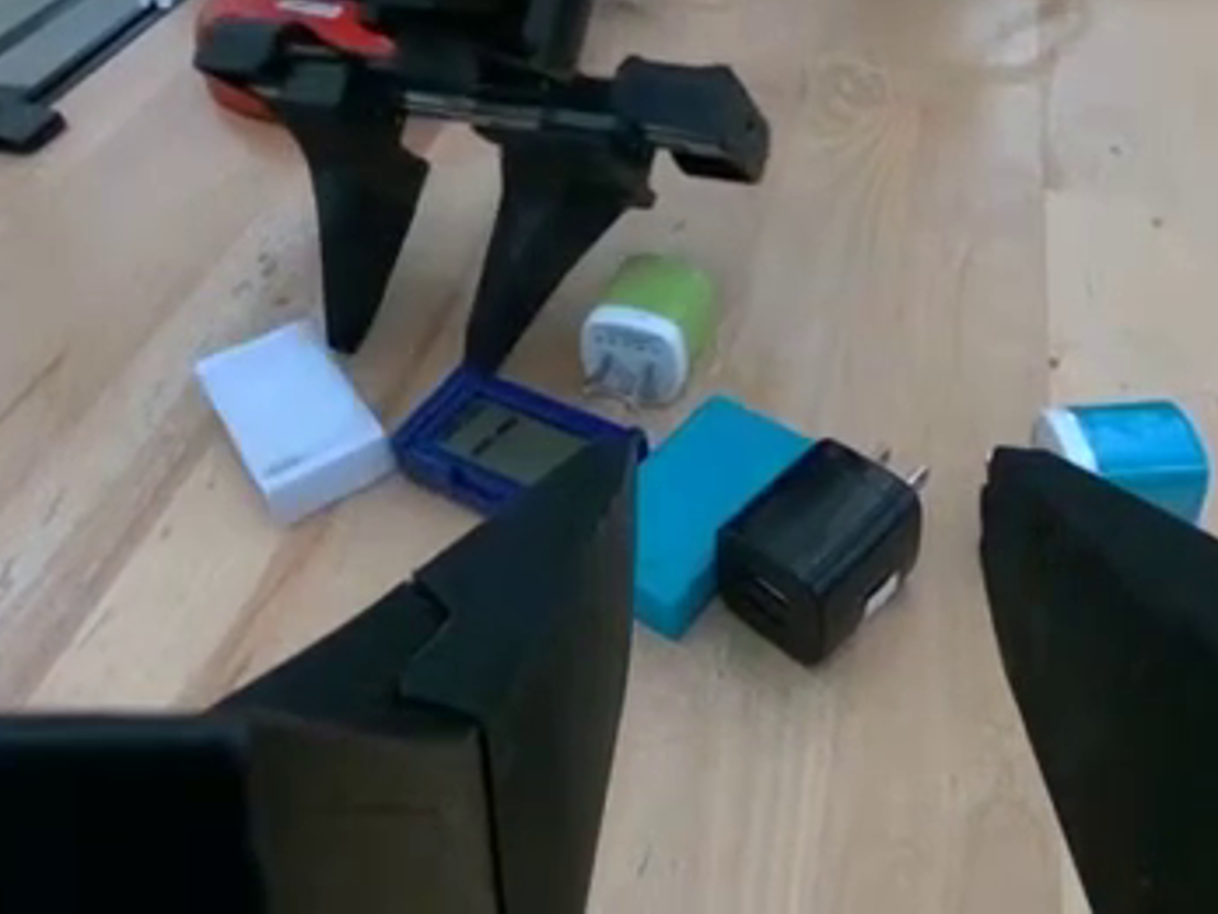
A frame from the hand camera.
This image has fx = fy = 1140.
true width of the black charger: 4.8cm.
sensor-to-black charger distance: 25.2cm.
